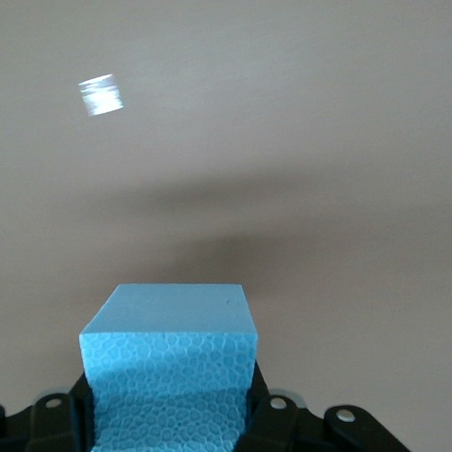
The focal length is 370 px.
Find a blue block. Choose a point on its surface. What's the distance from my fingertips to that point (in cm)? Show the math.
Where the fingertips would meet: at (175, 368), depth ≈ 16.4 cm
Blue block: at (169, 348), depth ≈ 12.4 cm
Ahead = object depth − fingertip depth = 12.4 − 16.4 = -4.0 cm
Right of the fingertips ≈ 0.1 cm
Down from the fingertips ≈ -2.2 cm
Total distance = √(ahead² + right² + down²) = √((-4.0)² + 0.1² + (-2.2)²) = 4.6 cm
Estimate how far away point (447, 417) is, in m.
0.373
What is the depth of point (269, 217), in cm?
32.6
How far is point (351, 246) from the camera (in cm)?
33.1
